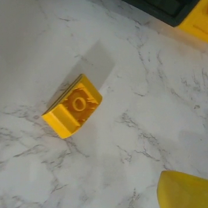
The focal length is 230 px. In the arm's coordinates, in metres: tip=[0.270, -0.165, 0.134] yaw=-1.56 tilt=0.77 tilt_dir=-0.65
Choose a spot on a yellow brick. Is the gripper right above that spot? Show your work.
Yellow brick: pixel (73, 106)
Spot straight below the gripper: (1, 151)
Error right in the image ≈ 0.060 m
Error up in the image ≈ 0.041 m
Image right, in the arm's axes = (cos(yaw), sin(yaw)) = (cos(-1.56), sin(-1.56)) = (0.011, -1.000)
Image up, in the arm's axes = (-sin(yaw), cos(yaw)) = (1.000, 0.011)
Move = error right * image right + error up * image up = 0.060 * (0.011, -1.000) + 0.041 * (1.000, 0.011) = (0.042, -0.060) m
New position = tip + move = (0.270, -0.165) + (0.042, -0.060) = (0.312, -0.225) m
Distance to move = sqrt(0.042^2 + (-0.060)^2) = 0.073 m
Lined up (within 0.02 m)? 0.073 >= 0.02, so no
